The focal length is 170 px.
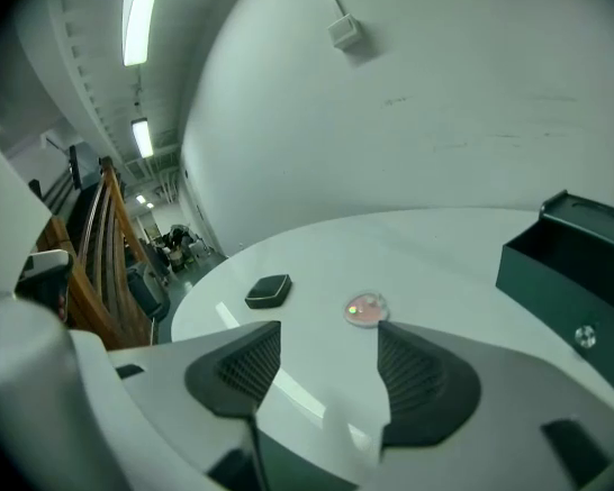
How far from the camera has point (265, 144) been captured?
2.566ft

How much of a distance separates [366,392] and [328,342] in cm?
6.6

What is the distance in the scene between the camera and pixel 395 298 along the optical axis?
18.7 cm

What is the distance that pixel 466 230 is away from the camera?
0.805ft

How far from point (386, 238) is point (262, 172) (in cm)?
83.1

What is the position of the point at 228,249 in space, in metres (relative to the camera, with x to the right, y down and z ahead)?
(-1.207, 0.073, 2.534)

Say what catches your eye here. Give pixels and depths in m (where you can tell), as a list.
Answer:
- box [598,281]
- compact [269,290]: 0.267 m

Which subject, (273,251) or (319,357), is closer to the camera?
(319,357)

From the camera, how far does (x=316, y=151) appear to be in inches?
23.33

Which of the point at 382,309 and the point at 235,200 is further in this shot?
the point at 235,200

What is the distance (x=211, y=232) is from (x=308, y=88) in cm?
309.0

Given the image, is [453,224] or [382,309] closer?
[382,309]

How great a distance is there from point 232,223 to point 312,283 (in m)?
1.73

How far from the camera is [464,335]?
0.349ft

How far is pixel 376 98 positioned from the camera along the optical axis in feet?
1.16

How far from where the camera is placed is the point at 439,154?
0.32 meters

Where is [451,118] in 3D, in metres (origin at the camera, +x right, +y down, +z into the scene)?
(0.334, -0.304, 0.254)

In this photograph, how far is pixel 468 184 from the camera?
0.30 m
